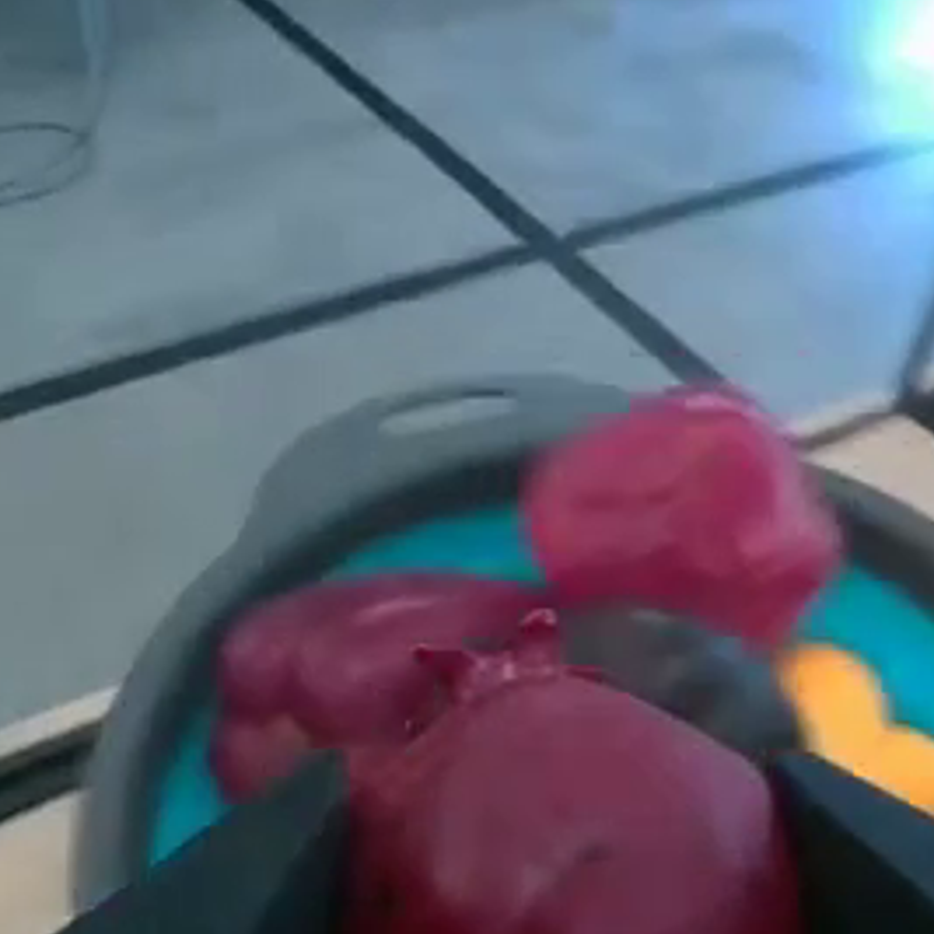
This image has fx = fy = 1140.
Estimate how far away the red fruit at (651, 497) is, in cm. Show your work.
True size ≈ 6.4 cm
Edges: (532, 472), (837, 538)
Apparent size = √((837 − 532)² + (538 − 472)²) = 312 px
Distance = focal length × true size / apparent size = 1140 × 6.4 / 312 = 23.4 cm
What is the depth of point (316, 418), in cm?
183.1
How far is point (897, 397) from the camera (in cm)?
47.7
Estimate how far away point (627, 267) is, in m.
2.196
